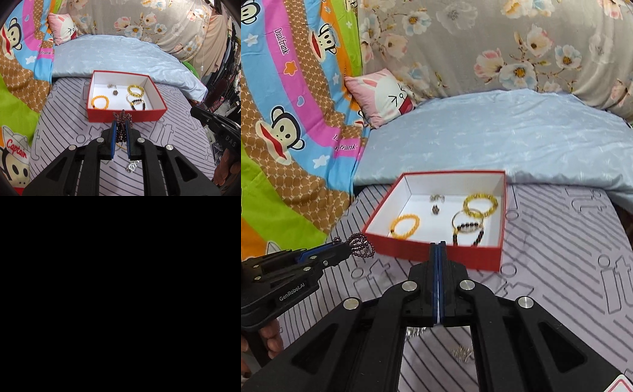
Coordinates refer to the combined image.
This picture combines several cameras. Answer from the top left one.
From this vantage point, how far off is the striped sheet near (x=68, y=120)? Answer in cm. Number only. 23.6
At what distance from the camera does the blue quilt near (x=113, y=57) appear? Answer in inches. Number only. 20.0
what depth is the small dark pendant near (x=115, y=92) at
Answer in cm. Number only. 34.5
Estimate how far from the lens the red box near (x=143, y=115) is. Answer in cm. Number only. 25.4
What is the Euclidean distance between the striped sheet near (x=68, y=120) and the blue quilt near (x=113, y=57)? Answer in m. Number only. 0.425
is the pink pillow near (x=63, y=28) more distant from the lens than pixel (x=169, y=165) yes
